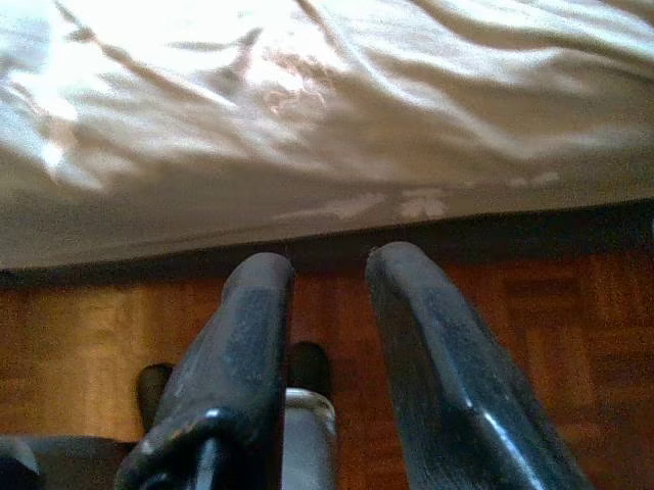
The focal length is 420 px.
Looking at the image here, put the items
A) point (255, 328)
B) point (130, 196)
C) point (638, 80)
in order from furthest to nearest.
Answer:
point (130, 196)
point (638, 80)
point (255, 328)

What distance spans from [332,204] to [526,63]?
16.8 centimetres

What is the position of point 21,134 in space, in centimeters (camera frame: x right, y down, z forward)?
(-19.2, -6.8, 26.0)

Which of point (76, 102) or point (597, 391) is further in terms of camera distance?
point (597, 391)

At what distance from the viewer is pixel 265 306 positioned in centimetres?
6.9

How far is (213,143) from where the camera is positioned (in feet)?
0.87

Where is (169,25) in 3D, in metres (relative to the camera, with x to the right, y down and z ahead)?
(-0.099, -0.136, 0.257)

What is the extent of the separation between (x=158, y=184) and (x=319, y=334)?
446 millimetres

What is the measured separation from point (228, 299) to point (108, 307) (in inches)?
27.54

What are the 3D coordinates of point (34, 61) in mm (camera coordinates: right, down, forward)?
(-182, -112, 256)

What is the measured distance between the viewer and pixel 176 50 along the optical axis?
0.839ft

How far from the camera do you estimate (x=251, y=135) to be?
264mm

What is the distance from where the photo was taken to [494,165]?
11.84 inches

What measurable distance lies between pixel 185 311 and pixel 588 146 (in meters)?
0.59

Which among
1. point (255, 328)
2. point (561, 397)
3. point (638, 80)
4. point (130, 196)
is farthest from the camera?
point (561, 397)

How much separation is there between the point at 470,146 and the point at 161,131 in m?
0.20

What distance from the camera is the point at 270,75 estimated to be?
25.7 cm

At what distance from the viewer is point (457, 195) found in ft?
1.17

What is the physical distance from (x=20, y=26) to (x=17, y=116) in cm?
5.7

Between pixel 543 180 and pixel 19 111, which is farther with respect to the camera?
pixel 543 180

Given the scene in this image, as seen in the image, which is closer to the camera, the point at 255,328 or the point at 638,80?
the point at 255,328

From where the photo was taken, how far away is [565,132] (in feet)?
0.87

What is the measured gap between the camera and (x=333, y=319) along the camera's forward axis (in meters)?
0.68
